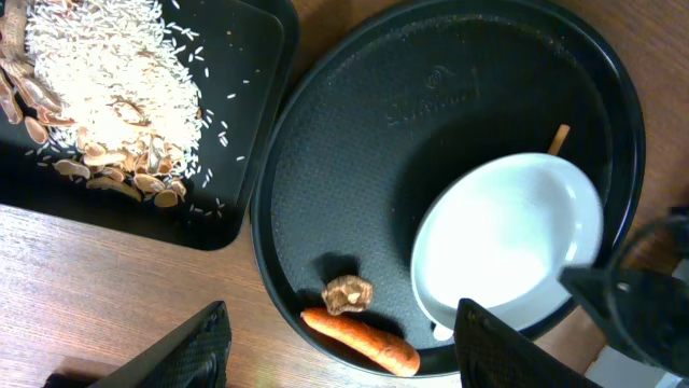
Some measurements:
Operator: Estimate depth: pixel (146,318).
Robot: About 31.6 cm.
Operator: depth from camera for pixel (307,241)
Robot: About 31.4 cm.
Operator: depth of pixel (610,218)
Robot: About 35.5 cm.
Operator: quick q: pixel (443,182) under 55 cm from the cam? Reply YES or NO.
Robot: YES.
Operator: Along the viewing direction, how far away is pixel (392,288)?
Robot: About 34.4 cm.
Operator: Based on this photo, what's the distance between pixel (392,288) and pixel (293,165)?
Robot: About 15.7 cm.
